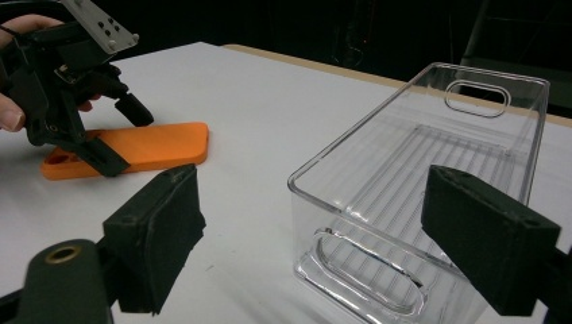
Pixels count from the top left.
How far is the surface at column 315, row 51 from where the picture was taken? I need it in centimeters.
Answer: 168 cm
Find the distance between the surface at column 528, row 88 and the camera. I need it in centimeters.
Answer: 26 cm
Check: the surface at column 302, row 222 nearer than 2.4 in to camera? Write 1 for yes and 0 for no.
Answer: 0
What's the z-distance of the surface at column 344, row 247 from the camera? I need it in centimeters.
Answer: 16 cm
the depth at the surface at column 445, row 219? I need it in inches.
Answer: 3 in
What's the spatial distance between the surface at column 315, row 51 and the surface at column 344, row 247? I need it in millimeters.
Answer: 1673 mm
